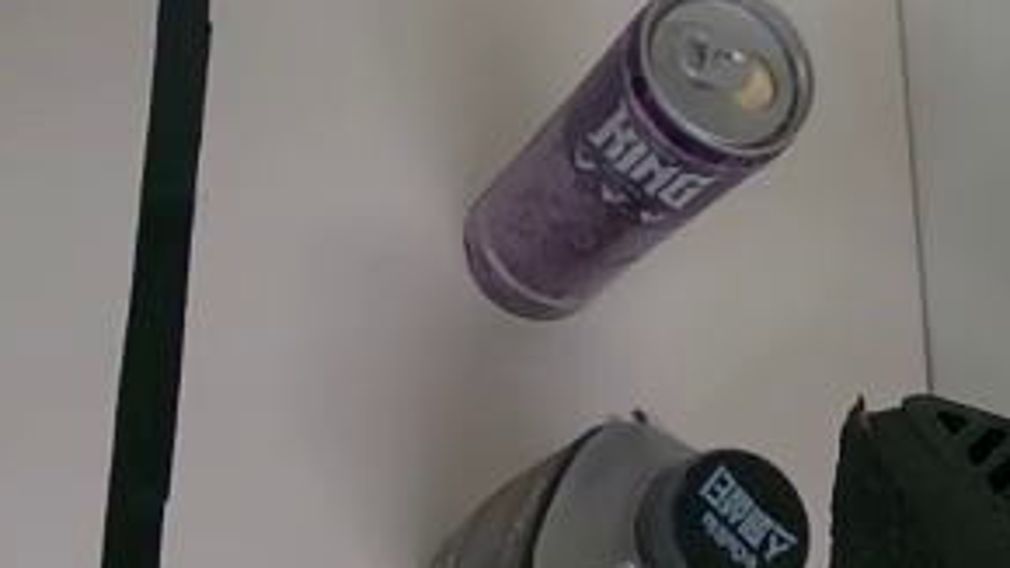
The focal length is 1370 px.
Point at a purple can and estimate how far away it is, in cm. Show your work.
Location: (698, 95)
Opposite edges: (574, 95), (692, 213)
Span in pixels = √((692 - 574)² + (213 - 95)²) = 167 px
Real span ≈ 5.0 cm
Depth = focal length · real span / span in pixels = 1370 · 5.0 / 167 = 41.0 cm
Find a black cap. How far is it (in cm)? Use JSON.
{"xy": [736, 520], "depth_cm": 32.9}
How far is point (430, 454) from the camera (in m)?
0.484
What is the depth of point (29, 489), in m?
0.437
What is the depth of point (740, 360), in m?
0.535
